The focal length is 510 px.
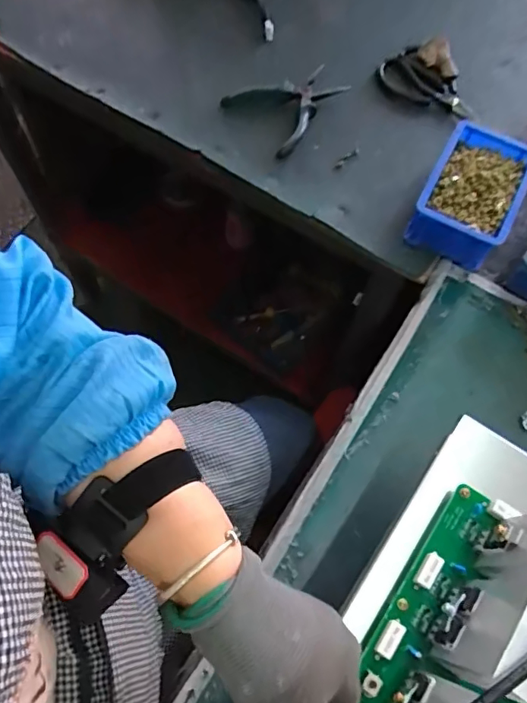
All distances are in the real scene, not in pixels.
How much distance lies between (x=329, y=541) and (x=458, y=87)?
61.3 centimetres

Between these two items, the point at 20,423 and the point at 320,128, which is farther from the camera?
the point at 320,128

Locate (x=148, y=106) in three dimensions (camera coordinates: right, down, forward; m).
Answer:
(-0.145, -0.299, 0.677)

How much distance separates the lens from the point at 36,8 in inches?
29.09

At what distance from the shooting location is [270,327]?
3.538ft

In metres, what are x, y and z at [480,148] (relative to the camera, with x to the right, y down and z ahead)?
(0.243, -0.223, 0.619)

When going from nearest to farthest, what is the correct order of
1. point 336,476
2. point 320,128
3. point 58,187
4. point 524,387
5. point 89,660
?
point 89,660, point 336,476, point 524,387, point 320,128, point 58,187

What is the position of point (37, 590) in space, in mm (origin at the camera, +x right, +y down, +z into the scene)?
(-102, 108, 218)

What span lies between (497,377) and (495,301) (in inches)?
3.52

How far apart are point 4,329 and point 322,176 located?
49.3 centimetres

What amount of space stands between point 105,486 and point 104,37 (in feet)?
2.246

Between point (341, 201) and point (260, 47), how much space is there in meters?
0.265

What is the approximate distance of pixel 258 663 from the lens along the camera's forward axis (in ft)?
0.786

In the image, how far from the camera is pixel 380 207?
639mm

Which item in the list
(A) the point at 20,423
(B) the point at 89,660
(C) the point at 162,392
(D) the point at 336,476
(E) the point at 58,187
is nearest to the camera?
(A) the point at 20,423

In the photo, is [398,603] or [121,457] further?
[398,603]

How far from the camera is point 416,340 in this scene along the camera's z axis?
1.825 ft

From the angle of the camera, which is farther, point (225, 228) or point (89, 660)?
point (225, 228)

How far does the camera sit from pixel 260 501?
562 mm

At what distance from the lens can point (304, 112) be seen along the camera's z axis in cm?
68.2

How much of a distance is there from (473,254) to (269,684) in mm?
492

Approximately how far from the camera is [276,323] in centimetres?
107.9

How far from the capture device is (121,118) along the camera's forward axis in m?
0.677
